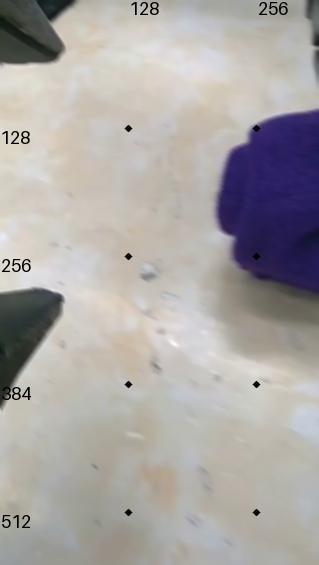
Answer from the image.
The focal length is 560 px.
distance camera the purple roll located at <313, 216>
I'd say 19.7 centimeters.

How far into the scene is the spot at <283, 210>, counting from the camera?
The depth is 19.6 centimeters.

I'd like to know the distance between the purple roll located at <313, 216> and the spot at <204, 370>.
It comes to 6.9 centimeters.

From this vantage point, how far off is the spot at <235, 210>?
Its depth is about 20.7 centimeters.

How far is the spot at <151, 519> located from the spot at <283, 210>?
10.9 centimeters or so.

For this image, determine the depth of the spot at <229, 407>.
Roughly 20.8 centimeters.

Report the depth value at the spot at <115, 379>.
21.6 centimeters.

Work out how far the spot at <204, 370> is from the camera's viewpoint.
About 21.6 centimeters.

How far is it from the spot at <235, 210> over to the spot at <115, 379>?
Estimated: 7.7 centimeters.

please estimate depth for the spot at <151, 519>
Approximately 18.9 centimeters.

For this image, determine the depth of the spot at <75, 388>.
Looks like 21.4 centimeters.

